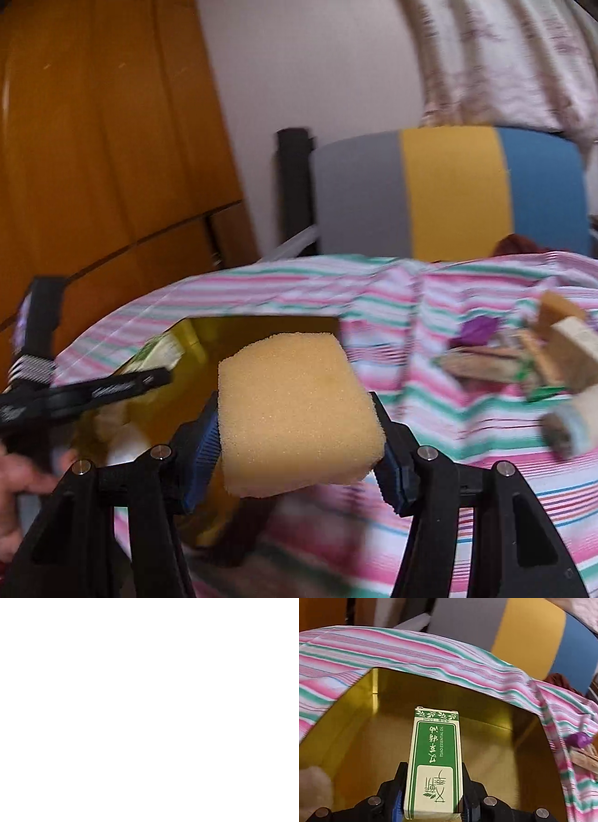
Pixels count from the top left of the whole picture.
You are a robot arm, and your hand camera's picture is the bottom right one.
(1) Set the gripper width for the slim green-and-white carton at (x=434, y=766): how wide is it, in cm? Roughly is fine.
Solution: 3 cm
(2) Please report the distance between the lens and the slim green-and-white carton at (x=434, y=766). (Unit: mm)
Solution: 93 mm
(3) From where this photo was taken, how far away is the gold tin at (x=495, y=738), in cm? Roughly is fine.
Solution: 26 cm
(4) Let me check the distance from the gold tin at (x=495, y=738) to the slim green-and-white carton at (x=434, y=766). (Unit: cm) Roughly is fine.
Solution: 19 cm
